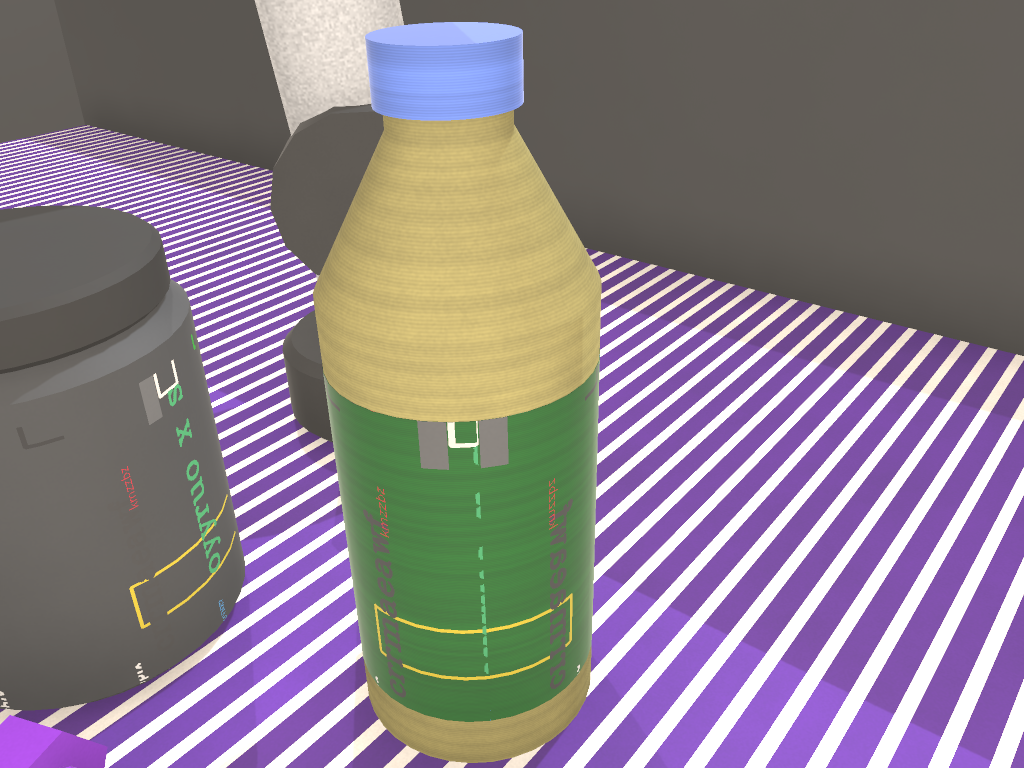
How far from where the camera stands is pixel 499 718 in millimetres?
221

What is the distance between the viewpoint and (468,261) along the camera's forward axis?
6.74 inches

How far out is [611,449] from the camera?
0.351 meters

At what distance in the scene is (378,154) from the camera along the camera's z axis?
179 millimetres

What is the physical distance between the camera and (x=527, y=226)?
176 millimetres

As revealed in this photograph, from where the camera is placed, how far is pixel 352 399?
7.34 inches

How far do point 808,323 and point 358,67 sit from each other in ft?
0.836

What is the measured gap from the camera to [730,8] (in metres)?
0.435

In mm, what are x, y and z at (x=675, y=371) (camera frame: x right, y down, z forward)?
(73, -6, 405)

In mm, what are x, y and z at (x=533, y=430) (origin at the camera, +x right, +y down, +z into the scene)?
(4, 9, 185)

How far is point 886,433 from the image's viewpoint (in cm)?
35.7

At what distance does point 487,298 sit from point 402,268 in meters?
0.017

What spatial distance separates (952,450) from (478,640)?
0.225m

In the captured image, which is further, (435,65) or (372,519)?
(372,519)

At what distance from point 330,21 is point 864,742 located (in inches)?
10.28

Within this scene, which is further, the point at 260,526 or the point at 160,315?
the point at 260,526

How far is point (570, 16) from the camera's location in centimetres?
49.1

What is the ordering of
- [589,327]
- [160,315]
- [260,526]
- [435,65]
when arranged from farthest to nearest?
[260,526] > [160,315] > [589,327] > [435,65]

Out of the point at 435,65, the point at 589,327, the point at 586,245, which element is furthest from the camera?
the point at 586,245

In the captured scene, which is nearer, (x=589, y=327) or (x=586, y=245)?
(x=589, y=327)

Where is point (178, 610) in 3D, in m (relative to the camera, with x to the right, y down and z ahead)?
(-0.090, 0.061, 0.247)

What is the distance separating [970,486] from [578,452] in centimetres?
19.7

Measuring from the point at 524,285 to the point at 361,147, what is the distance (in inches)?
5.86
